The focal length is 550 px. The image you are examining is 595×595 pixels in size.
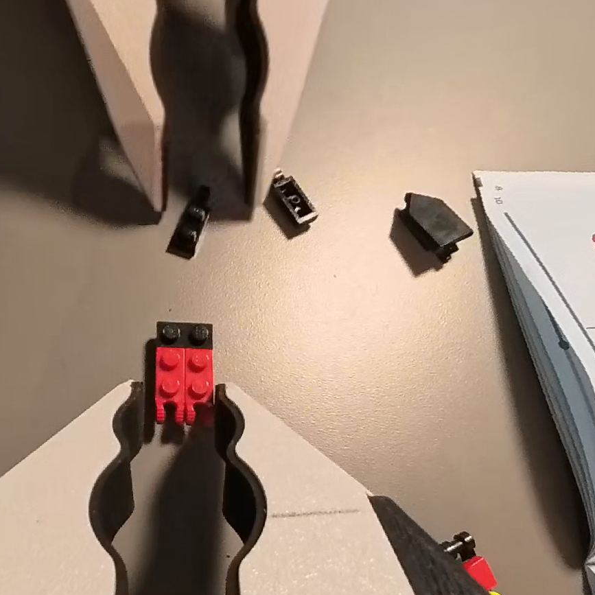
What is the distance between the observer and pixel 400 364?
0.177 meters

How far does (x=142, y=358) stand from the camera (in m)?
0.154

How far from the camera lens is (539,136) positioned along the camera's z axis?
9.61 inches

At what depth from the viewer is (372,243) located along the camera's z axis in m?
0.198

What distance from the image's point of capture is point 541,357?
0.604 ft

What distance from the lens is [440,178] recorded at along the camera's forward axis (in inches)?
8.69
